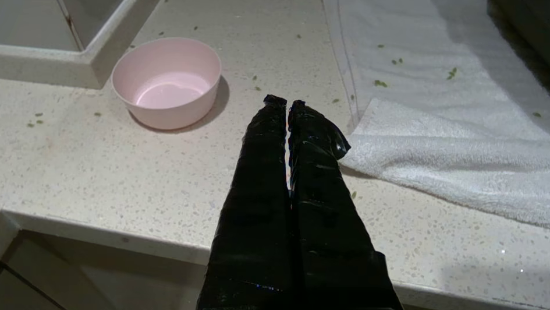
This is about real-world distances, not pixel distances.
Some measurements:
line length the spot at pixel x=359, y=158 to the spot at pixel x=12, y=134 ... 37.1 centimetres
the spot at pixel x=326, y=83 depth value ... 46.2 centimetres
the spot at pixel x=90, y=113 z-depth ... 41.5 centimetres
